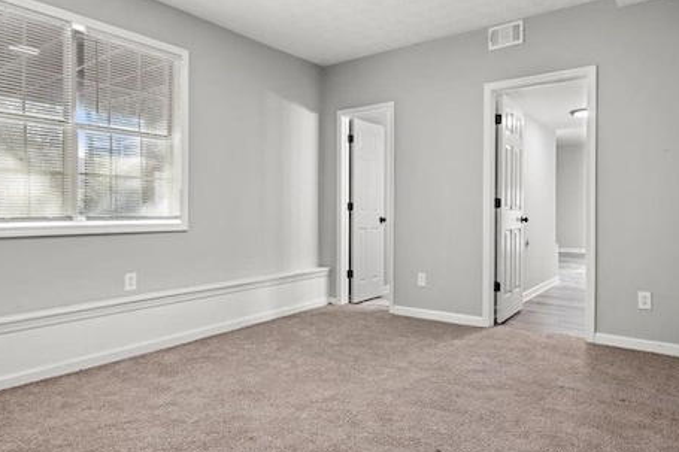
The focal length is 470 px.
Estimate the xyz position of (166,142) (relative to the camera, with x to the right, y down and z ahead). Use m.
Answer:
(-1.32, -0.65, 3.75)

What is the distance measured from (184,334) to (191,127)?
5.33ft

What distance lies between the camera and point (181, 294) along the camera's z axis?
3726 millimetres

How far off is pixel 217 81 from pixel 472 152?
89.2 inches

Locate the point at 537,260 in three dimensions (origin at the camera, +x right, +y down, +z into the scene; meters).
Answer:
(2.56, 0.44, 5.78)

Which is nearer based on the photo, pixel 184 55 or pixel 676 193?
pixel 676 193

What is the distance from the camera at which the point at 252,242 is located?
14.3ft

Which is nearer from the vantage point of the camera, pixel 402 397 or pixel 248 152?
pixel 402 397

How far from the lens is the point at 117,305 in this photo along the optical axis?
132 inches

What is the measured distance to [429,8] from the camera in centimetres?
351

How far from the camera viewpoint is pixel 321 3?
3518mm

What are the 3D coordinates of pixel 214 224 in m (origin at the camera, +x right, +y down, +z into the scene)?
(-1.03, -0.02, 4.03)

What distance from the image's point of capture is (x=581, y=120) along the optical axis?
6.33 m

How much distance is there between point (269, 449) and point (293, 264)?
9.32ft

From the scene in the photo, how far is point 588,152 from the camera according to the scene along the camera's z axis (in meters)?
3.32

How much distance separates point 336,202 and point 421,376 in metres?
2.54

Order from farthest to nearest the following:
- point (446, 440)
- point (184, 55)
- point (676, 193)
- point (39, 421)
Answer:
point (184, 55) → point (676, 193) → point (39, 421) → point (446, 440)

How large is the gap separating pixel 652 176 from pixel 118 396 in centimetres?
363

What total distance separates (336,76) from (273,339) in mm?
2799

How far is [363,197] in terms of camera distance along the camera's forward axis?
5255 mm

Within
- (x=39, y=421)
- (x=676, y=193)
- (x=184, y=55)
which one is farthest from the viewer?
(x=184, y=55)

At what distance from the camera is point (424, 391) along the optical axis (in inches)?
101

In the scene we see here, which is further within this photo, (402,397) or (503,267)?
(503,267)
